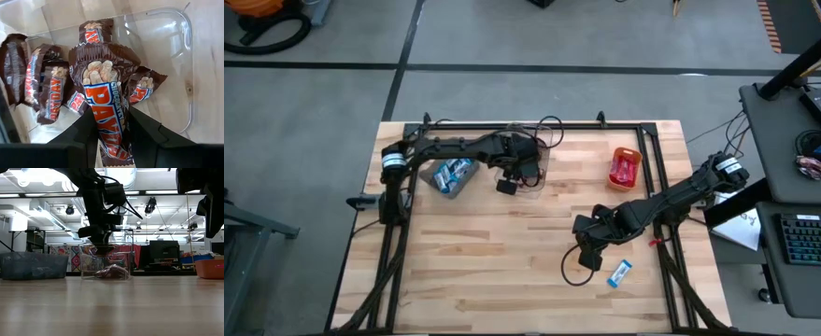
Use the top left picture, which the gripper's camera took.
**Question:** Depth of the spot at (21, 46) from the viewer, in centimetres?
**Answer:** About 18.2 cm from the camera.

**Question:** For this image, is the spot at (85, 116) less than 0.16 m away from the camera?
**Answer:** yes

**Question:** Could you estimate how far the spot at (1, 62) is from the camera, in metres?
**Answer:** Its depth is about 0.181 m.

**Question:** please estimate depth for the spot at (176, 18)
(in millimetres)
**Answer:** Depth: 161 mm.

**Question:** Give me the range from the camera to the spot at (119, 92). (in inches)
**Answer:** It's 3.1 in away.

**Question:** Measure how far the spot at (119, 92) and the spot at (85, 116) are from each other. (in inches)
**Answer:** Just about 0.9 in.

